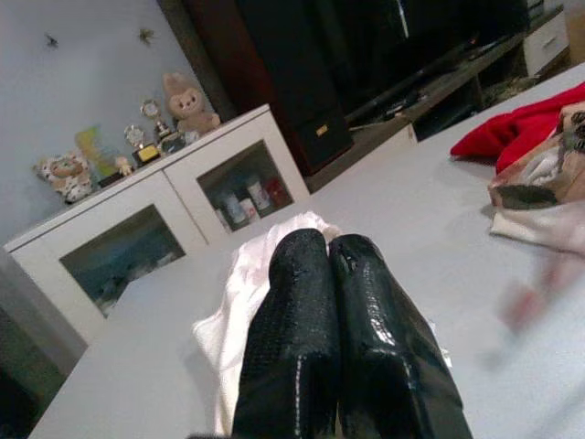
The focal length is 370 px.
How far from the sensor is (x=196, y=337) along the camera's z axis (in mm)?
436

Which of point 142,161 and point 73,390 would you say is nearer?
point 73,390

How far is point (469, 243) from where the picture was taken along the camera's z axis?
0.379 m

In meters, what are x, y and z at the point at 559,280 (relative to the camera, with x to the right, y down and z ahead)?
(0.204, 0.046, 0.282)

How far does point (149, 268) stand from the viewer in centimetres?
103.3

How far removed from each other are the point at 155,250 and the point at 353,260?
1035 millimetres

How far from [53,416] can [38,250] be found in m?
0.521

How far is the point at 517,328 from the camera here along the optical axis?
0.259 meters

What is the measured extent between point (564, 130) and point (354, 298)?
384 millimetres

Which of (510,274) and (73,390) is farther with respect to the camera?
(73,390)

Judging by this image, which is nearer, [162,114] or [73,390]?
[73,390]

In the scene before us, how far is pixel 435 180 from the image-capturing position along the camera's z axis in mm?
559

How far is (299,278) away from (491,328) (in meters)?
0.252

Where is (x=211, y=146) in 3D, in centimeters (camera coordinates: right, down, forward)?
(-23.6, -21.0, 105.8)

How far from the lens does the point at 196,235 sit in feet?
3.437

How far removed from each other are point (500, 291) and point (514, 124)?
0.894ft

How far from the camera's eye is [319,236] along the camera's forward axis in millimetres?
95

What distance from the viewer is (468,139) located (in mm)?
558

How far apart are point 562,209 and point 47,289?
0.993m

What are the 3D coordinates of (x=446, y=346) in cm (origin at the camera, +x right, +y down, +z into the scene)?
(11.3, 9.3, 27.4)

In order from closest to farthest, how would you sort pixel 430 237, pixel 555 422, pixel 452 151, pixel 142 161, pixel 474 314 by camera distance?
pixel 555 422
pixel 474 314
pixel 430 237
pixel 452 151
pixel 142 161

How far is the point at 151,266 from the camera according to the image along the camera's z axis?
3.396 ft

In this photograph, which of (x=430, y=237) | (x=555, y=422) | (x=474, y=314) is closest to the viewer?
(x=555, y=422)
